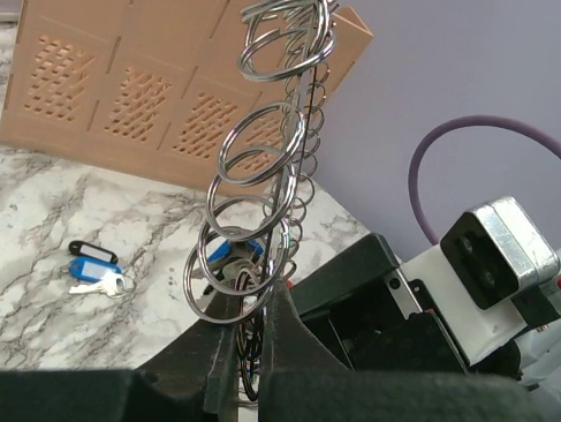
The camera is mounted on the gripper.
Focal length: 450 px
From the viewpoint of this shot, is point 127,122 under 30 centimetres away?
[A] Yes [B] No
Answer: [B] No
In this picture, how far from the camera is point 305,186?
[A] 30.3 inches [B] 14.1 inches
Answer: [A] 30.3 inches
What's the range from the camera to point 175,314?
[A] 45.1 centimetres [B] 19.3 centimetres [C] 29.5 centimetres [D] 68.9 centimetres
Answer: [A] 45.1 centimetres
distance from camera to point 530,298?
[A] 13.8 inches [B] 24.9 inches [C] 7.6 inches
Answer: [C] 7.6 inches
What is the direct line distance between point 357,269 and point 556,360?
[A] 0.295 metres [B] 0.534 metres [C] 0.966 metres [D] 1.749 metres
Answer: [A] 0.295 metres
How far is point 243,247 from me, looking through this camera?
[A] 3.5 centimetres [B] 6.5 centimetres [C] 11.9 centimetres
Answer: [C] 11.9 centimetres
